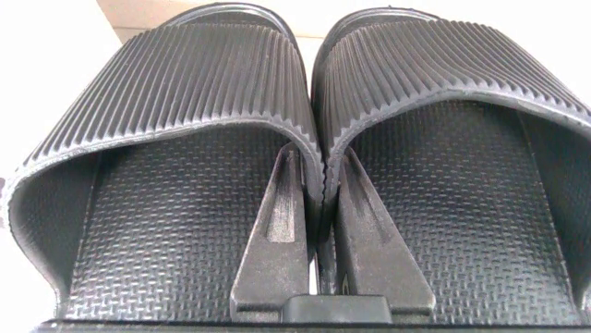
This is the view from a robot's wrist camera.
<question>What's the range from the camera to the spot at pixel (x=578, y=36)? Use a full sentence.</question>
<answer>Relative to the camera, the spot at pixel (x=578, y=36) sits at a depth of 44.5 centimeters.</answer>
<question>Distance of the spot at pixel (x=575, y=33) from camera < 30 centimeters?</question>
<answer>no</answer>
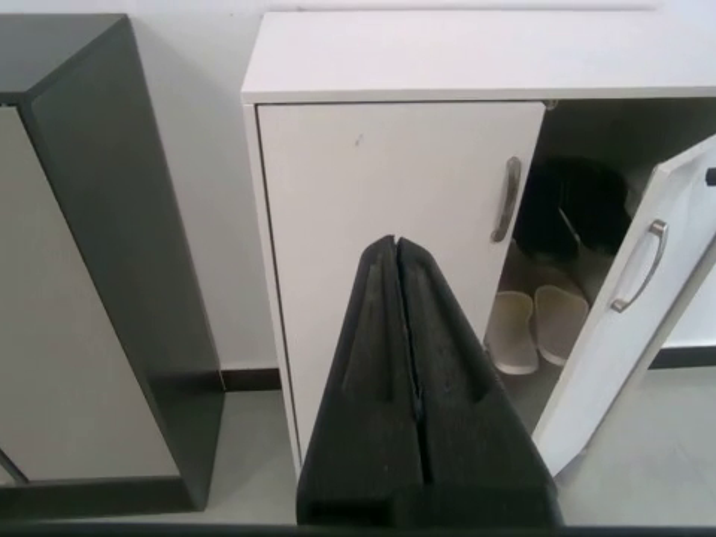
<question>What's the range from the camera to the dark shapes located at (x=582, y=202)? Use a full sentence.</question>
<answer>Relative to the camera, the dark shapes located at (x=582, y=202) sits at a depth of 61.7 centimeters.</answer>
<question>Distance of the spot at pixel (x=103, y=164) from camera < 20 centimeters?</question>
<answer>no</answer>
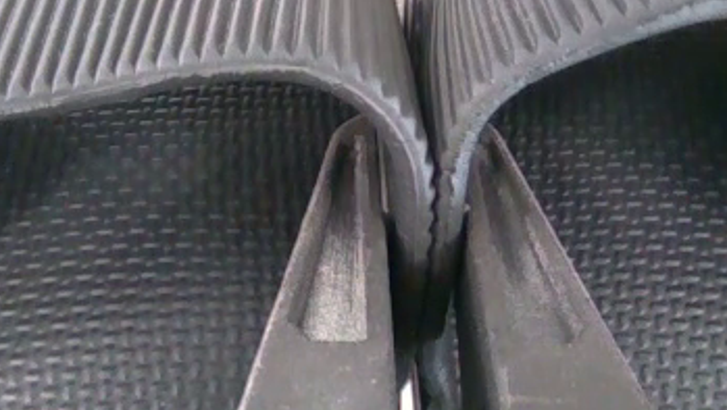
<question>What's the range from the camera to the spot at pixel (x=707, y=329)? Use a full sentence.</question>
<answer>Relative to the camera, the spot at pixel (x=707, y=329) sits at a depth of 12.7 centimeters.</answer>
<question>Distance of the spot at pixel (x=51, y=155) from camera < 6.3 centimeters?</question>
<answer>no</answer>
